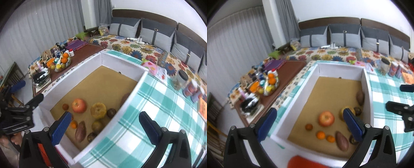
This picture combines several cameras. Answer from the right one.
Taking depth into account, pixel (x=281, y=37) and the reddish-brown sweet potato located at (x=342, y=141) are 186.1 centimetres apart.
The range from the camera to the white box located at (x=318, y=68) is 50.2 centimetres.
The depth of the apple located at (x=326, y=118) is 27.6 centimetres.
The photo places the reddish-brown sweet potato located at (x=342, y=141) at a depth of 20.9 centimetres.
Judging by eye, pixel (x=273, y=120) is 9.2 centimetres from the camera.
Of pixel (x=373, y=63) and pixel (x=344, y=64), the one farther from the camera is pixel (x=373, y=63).
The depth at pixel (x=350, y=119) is 8.3 centimetres.
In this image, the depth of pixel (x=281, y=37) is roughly 140.4 centimetres.
